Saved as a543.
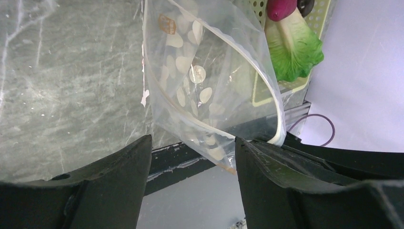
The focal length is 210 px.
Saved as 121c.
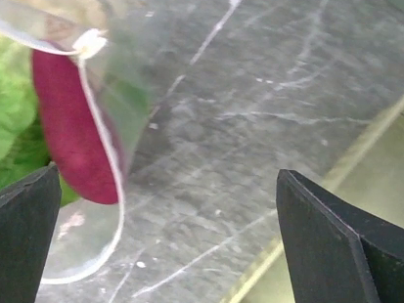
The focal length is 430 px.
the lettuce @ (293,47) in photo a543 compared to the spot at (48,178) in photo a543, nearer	The spot at (48,178) in photo a543
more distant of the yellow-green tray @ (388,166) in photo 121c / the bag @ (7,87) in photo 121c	The yellow-green tray
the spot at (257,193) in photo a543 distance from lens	3.5 in
